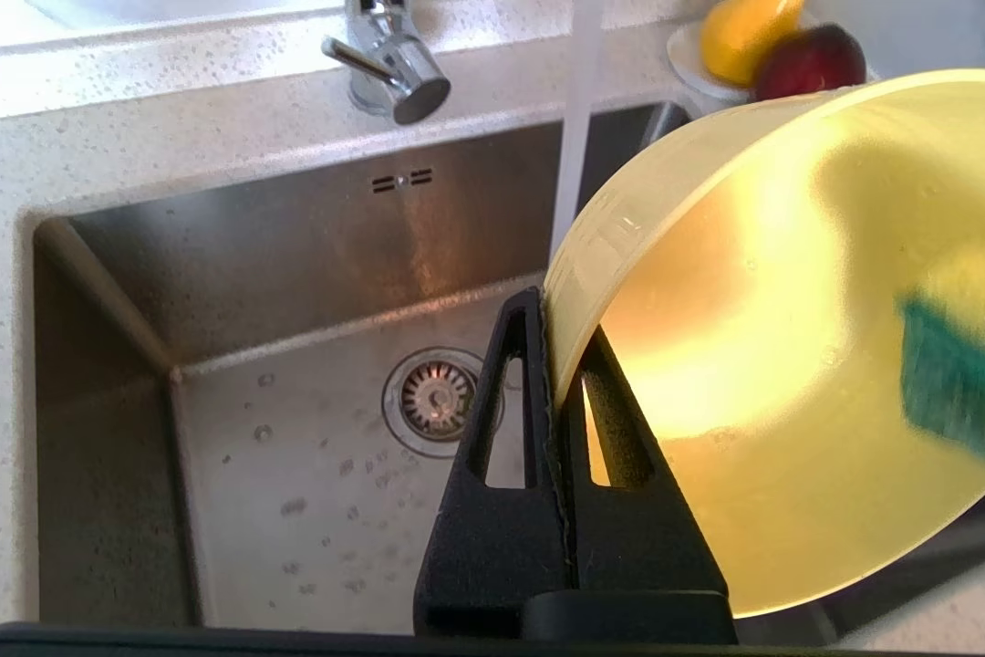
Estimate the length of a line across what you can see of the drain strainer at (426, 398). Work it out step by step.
Actual size: about 10.1 cm
Edges: (411, 448), (443, 348)
Apparent size = sqrt((443 - 411)^2 + (448 - 348)^2) = 105 px
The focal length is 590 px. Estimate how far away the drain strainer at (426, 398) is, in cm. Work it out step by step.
Depth = focal length * actual size / apparent size = 590 * 10.1 / 105 = 56.8 cm
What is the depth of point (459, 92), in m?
0.461
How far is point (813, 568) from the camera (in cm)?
16.3
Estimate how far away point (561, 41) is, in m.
0.514
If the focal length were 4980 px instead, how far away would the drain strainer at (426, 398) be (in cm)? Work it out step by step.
Depth = focal length * actual size / apparent size = 4980 * 10.1 / 105 = 479.0 cm
